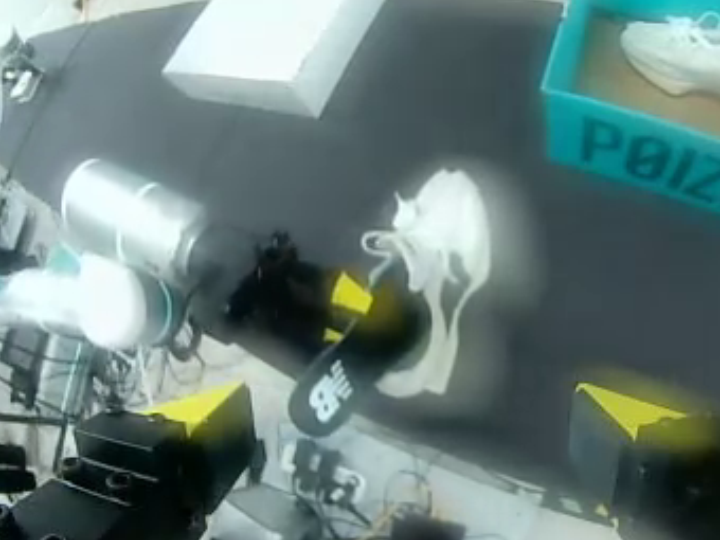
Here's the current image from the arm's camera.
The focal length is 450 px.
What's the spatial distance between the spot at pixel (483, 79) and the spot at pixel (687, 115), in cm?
~31.4 cm

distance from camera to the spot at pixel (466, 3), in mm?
~668 mm

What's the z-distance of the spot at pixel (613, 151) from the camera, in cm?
~44.8 cm

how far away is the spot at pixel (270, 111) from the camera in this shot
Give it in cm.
~77.3 cm

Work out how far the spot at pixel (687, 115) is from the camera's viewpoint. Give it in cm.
~47.1 cm

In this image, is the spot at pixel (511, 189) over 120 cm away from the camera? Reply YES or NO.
NO

